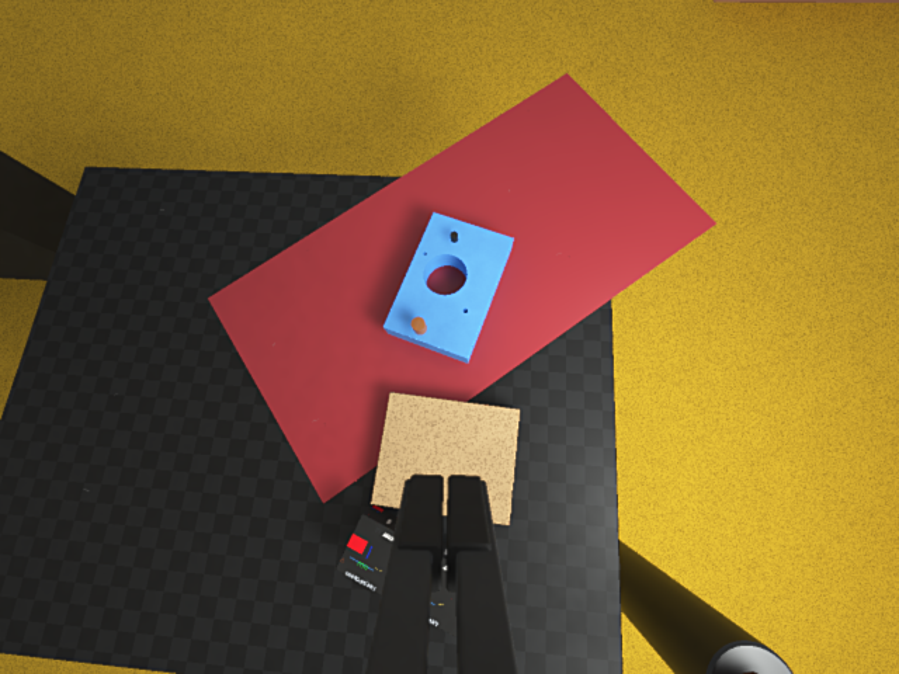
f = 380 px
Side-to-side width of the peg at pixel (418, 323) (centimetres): 1.6
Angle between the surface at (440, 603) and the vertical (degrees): 90
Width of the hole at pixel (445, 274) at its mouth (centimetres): 5.4
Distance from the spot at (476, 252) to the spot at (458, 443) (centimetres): 23.0
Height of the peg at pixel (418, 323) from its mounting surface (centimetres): 2.1
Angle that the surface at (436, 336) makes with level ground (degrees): 1
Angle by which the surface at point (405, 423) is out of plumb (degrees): 90
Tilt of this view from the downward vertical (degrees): 14
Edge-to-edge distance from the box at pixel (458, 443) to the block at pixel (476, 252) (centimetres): 4.9
